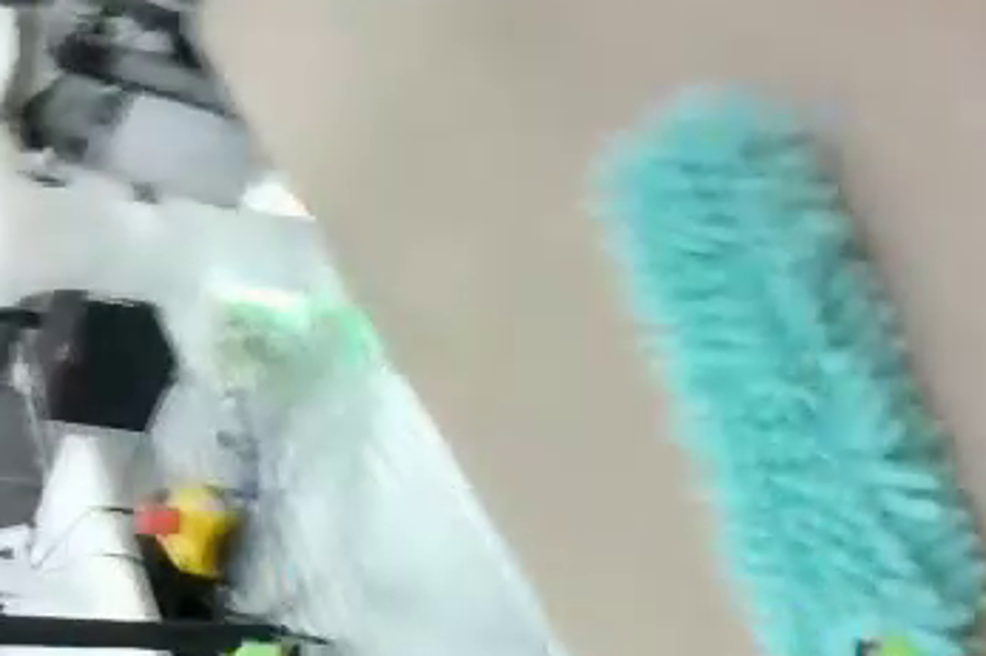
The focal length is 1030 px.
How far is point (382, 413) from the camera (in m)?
0.93
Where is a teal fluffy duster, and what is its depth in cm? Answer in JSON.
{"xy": [848, 538], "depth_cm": 40.4}
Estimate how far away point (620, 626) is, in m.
0.53
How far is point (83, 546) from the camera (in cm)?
111.9
